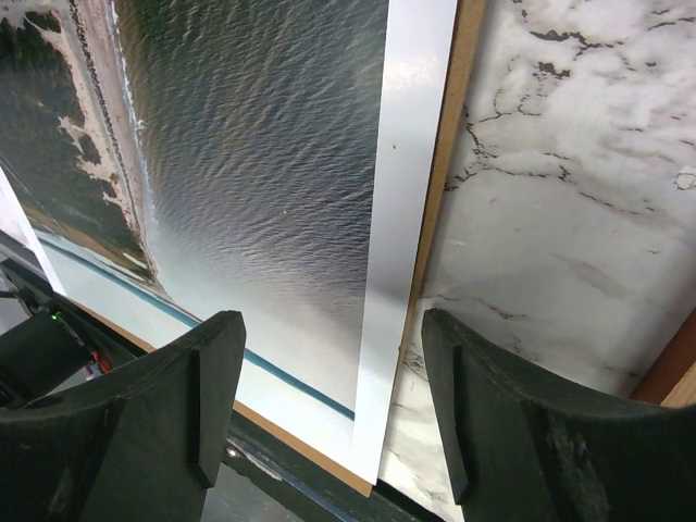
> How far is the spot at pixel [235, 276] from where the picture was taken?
About 20.0 centimetres.
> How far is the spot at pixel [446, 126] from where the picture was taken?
About 10.8 centimetres.
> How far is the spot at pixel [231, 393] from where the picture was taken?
About 13.1 centimetres.
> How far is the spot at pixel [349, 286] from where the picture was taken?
About 16.2 centimetres.
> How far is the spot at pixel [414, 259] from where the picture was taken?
About 13.7 centimetres.
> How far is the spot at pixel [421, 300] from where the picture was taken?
About 14.9 centimetres.
